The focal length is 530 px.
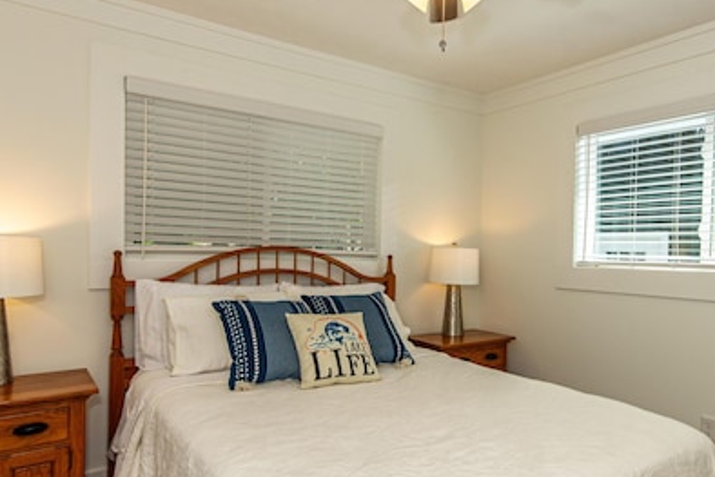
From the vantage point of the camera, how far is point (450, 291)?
362cm

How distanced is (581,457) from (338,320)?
1317 mm

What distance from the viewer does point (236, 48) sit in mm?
3124

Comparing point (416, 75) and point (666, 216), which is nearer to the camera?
point (666, 216)

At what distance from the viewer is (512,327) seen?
3730 mm

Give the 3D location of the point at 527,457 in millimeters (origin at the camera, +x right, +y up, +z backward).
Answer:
(492, -635, -1467)

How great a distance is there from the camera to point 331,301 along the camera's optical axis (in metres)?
2.73

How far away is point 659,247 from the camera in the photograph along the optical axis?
2.91m

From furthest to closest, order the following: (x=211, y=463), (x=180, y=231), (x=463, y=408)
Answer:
(x=180, y=231) > (x=463, y=408) > (x=211, y=463)

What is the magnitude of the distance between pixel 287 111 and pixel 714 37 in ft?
7.77

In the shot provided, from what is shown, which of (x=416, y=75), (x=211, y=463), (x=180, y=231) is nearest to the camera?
(x=211, y=463)

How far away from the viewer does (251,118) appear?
126 inches

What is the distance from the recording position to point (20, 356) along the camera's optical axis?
2618 millimetres

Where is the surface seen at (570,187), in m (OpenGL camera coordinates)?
(1.40, 0.33, -3.36)

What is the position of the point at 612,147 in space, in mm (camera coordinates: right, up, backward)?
(1605, 567, -3199)

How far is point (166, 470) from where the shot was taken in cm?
182

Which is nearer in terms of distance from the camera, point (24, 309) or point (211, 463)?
point (211, 463)

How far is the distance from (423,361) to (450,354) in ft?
2.02

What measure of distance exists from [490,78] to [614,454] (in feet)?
9.20

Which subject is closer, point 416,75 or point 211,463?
point 211,463

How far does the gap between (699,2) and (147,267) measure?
302 centimetres

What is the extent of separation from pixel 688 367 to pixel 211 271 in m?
2.66

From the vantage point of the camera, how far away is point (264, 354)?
2.34m
